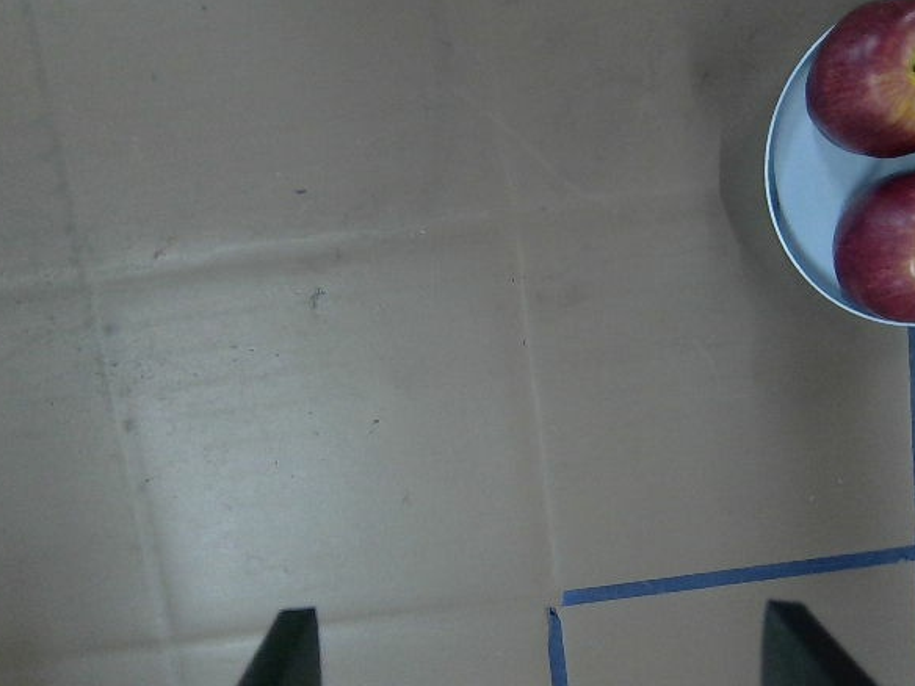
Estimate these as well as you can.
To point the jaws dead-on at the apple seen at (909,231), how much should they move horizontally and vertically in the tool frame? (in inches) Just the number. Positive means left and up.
-7.9, 4.1
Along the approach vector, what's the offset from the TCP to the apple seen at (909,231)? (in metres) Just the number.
0.212
